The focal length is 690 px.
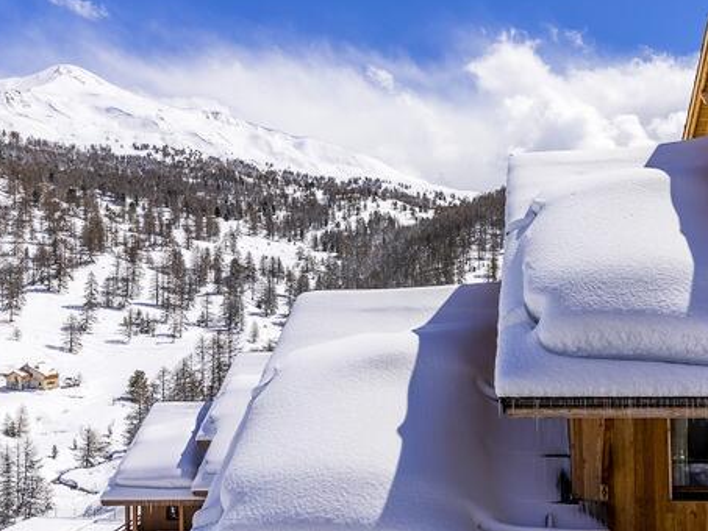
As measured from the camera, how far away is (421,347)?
9.27 m

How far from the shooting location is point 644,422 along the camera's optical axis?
24.7ft

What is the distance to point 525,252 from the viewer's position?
8169 mm

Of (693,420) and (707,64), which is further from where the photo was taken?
(707,64)

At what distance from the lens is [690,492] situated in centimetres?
747

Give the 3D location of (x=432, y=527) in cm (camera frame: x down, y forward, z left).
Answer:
(257, 682, -78)

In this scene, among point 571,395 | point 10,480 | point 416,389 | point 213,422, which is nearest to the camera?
point 571,395

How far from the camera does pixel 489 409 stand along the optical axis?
858cm

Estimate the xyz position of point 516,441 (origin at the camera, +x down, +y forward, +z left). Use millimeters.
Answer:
(2157, 8339, -2000)

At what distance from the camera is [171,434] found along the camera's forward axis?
2379 centimetres

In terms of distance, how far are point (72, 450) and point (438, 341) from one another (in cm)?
8143

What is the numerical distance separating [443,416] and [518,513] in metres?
1.35

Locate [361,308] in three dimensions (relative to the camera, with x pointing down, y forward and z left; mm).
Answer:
(701, 11461, -163)

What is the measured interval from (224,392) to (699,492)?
579 inches

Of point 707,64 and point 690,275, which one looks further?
point 707,64

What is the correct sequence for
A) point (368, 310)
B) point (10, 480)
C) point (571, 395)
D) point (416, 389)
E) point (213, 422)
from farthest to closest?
point (10, 480) > point (213, 422) > point (368, 310) > point (416, 389) > point (571, 395)

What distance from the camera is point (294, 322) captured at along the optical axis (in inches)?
452

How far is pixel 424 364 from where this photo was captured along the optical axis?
8910 mm

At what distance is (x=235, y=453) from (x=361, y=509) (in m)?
1.84

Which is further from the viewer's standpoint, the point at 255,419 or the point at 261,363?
the point at 261,363

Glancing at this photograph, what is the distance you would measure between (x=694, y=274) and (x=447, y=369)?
3273mm

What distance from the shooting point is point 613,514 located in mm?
7542

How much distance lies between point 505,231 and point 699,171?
291 centimetres
